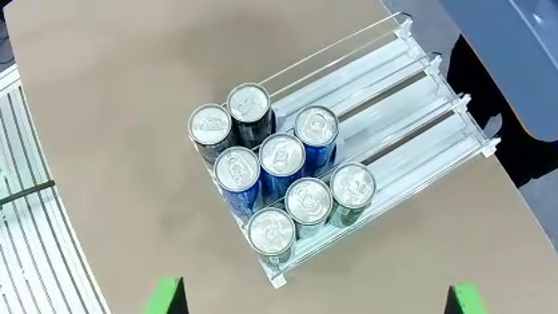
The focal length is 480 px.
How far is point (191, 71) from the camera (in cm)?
71.9
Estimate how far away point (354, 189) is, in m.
0.522
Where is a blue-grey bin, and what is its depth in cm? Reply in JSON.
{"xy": [555, 32], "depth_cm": 50.0}
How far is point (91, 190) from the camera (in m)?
0.657
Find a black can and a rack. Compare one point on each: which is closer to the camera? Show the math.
Black can: pixel (247, 103), depth ≈ 56.8 cm
Rack: pixel (405, 126), depth ≈ 69.3 cm
Compare the depths: 56.8 < 69.3
Closer: black can
